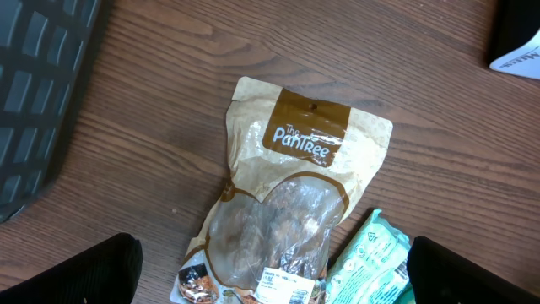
**Of the left or right border of the picture, which does the teal packet at [368, 278] sit away from?**
left

**Which side edge of the image is the white label at [283, 287] not nearer to than the teal packet at [368, 278], right or left?**
right

